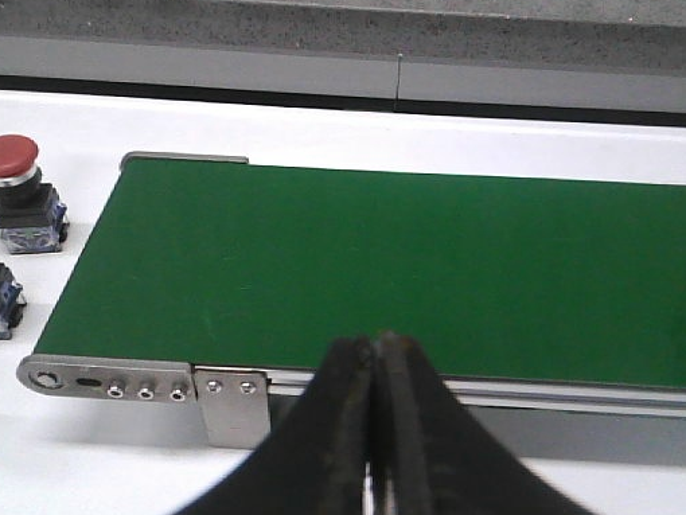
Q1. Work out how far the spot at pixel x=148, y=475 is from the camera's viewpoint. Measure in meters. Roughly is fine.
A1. 0.34 meters

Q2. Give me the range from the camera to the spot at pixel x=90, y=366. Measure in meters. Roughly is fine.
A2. 0.30 meters

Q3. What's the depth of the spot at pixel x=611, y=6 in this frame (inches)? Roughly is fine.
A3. 20 inches

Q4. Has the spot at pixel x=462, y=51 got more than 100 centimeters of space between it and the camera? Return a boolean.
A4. False

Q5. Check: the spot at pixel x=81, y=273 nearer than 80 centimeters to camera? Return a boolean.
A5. True

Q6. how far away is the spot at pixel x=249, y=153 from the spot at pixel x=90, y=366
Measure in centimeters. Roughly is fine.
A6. 25 centimeters

